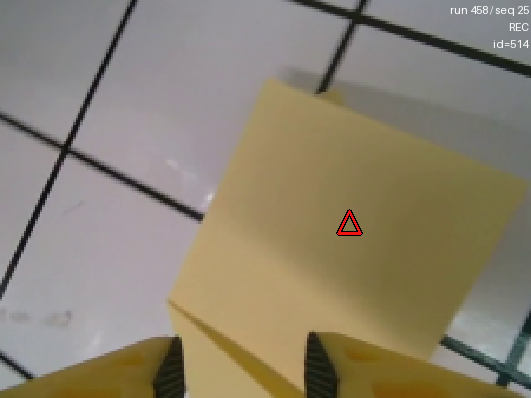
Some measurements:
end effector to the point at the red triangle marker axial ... 6.9 centimetres
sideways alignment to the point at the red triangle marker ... right: 3.8 centimetres
